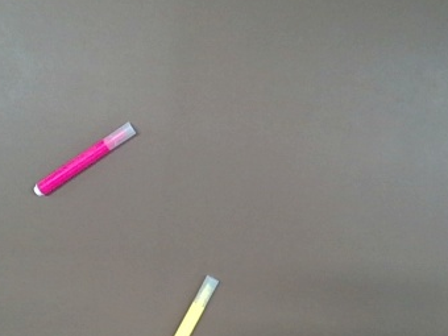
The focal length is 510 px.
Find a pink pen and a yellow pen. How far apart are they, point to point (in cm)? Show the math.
Pink pen: at (83, 161), depth ≈ 57.9 cm
Yellow pen: at (186, 327), depth ≈ 60.3 cm
Gap across the image ≈ 22.7 cm
Depth gap = 60.3 - 57.9 = 2.4 cm
Total distance = sqrt(gap across the image^2 + depth gap^2) = sqrt(22.7^2 + 2.4^2) = 22.8 cm
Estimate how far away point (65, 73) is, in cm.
57.5
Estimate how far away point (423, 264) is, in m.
0.596
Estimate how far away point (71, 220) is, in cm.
59.4
